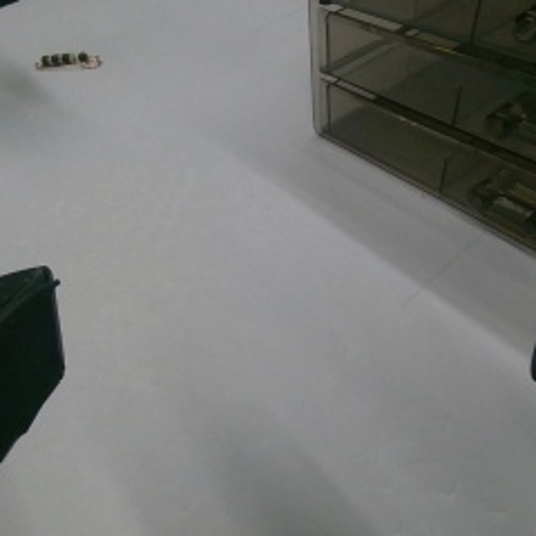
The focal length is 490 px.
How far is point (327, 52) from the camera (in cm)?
22.9
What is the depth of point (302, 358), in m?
0.180
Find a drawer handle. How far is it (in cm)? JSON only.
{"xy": [501, 197], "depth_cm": 19.2}
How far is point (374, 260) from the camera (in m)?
0.208
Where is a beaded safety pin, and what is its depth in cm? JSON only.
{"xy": [56, 61], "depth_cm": 37.1}
